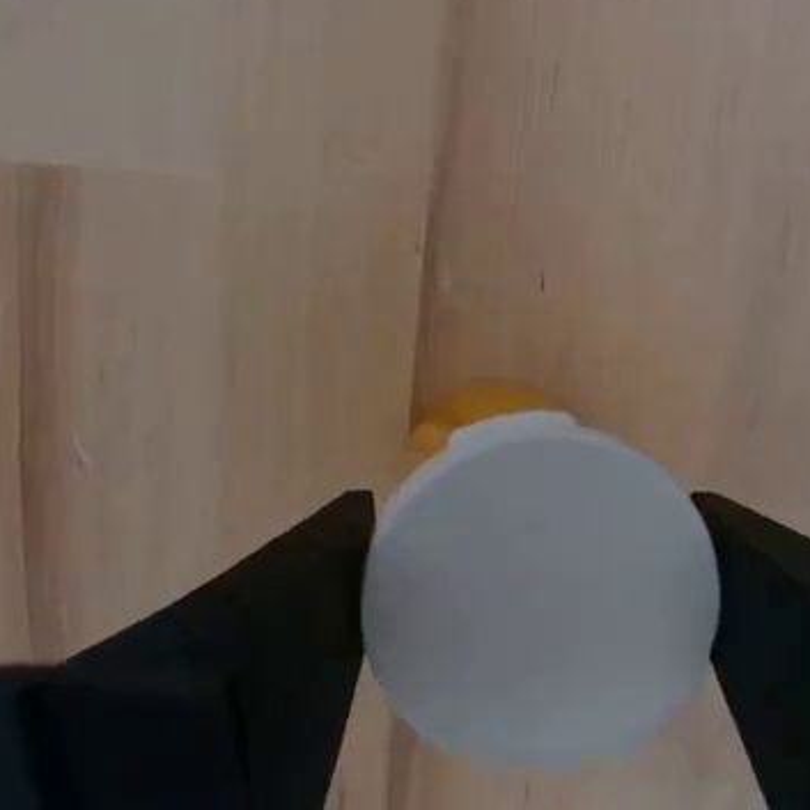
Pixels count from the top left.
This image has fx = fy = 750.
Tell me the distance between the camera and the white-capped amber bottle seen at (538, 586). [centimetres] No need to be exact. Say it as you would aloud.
Nine centimetres
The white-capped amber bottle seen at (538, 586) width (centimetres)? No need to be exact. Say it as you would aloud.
Four centimetres
